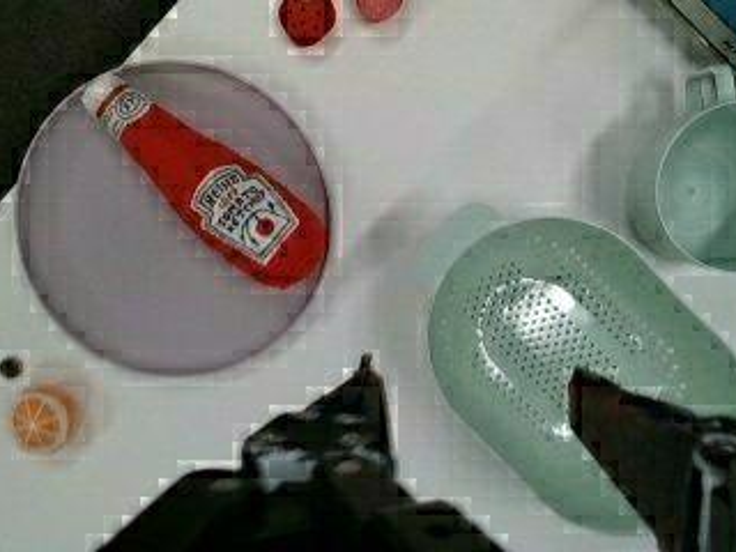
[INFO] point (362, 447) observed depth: 11.8 centimetres
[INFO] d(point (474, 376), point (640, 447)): 39.9 centimetres
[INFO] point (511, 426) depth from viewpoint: 54.5 centimetres
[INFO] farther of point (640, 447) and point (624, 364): Point (624, 364)
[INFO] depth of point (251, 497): 10.3 centimetres
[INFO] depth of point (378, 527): 8.6 centimetres
